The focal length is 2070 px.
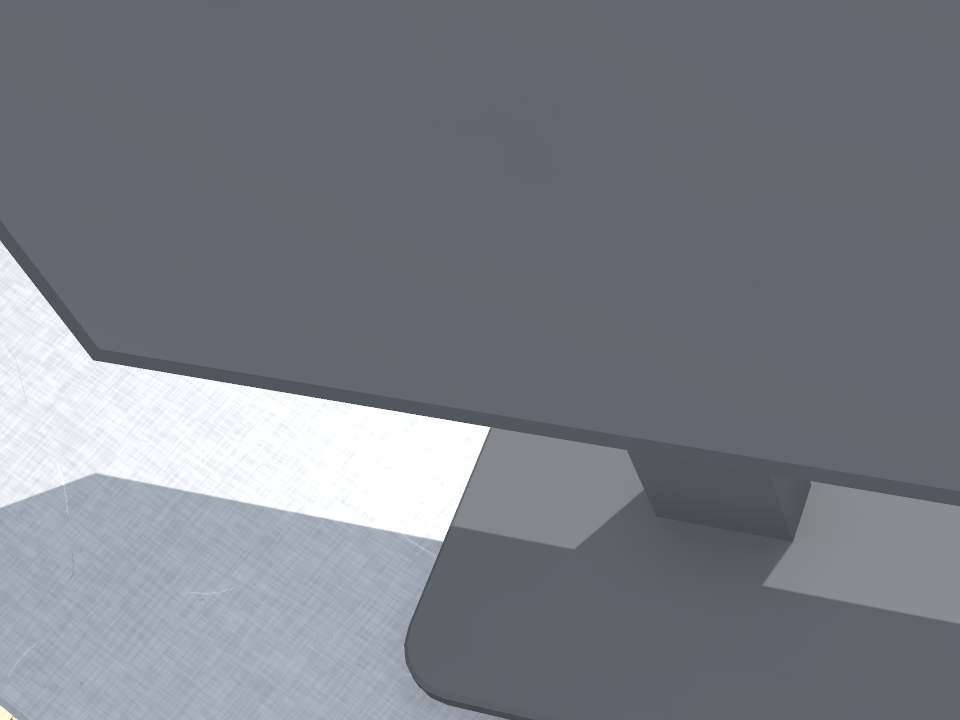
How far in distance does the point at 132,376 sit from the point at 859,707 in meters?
0.371

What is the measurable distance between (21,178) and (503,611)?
0.243m

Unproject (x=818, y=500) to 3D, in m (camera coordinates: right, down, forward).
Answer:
(0.128, 0.053, 0.778)

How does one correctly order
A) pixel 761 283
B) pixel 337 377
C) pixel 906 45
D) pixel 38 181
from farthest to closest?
1. pixel 337 377
2. pixel 38 181
3. pixel 761 283
4. pixel 906 45

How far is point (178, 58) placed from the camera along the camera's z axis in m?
0.623

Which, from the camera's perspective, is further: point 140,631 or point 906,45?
point 140,631

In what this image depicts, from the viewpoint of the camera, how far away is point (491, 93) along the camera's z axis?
0.581m

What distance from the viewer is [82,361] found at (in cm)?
94.3

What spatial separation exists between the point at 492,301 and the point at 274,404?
0.782ft

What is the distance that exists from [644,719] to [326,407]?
21.6cm

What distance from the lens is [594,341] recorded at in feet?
2.223

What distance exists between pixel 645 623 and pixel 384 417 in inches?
6.42

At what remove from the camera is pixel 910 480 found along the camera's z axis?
0.681m

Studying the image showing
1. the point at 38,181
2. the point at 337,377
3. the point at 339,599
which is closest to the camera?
the point at 38,181

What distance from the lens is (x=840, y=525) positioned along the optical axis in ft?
2.525

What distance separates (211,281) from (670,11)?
266 mm

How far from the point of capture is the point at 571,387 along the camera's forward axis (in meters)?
0.710

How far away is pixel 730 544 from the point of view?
77.9 centimetres

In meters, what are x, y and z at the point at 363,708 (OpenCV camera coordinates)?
(-0.045, 0.134, 0.796)

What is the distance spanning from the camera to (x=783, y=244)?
59.2 centimetres

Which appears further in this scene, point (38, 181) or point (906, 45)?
point (38, 181)

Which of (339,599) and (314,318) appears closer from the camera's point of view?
(314,318)

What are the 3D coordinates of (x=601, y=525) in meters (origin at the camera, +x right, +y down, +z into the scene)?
(0.047, 0.064, 0.800)
